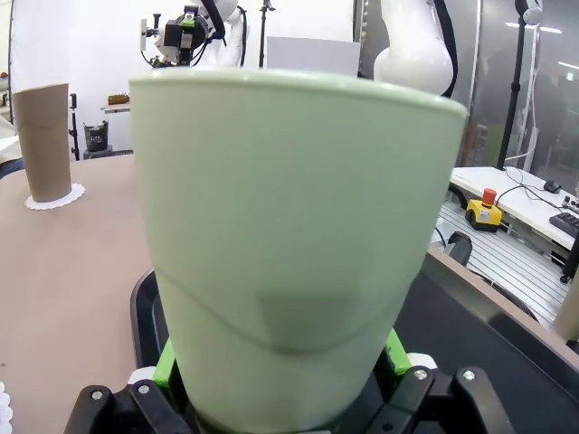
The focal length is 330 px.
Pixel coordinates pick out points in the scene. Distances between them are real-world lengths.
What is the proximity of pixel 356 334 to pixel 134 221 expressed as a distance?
324 millimetres

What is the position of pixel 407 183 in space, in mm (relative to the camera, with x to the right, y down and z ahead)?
(23, -7, 61)

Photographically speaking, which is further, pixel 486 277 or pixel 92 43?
pixel 92 43

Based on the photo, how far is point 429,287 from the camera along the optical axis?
0.879ft

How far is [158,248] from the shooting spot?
7.3 centimetres

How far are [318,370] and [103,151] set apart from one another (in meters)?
2.640

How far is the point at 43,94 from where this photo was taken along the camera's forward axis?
0.301 meters

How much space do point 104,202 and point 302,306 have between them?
0.393m

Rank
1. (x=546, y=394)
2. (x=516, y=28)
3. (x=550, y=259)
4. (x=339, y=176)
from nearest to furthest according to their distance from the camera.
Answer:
(x=339, y=176) < (x=546, y=394) < (x=550, y=259) < (x=516, y=28)

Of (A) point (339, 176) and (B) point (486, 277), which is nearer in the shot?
(A) point (339, 176)

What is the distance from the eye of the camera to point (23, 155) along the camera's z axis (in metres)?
0.324

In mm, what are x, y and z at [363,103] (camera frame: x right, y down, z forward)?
(13, -20, 53)

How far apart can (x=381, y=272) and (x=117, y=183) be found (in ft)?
1.520

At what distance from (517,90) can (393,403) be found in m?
1.319

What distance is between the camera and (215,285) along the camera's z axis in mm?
68

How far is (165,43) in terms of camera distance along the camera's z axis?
551mm

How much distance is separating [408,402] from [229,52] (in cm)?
204.7

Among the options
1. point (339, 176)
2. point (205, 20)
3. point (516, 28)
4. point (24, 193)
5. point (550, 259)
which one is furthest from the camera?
point (516, 28)

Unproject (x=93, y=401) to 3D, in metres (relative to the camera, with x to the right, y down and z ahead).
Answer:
(-0.060, 0.056, 0.078)

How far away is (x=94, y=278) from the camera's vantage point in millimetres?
243

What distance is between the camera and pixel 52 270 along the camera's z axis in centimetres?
24.2

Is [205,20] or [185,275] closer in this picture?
[185,275]

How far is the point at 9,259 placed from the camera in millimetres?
243
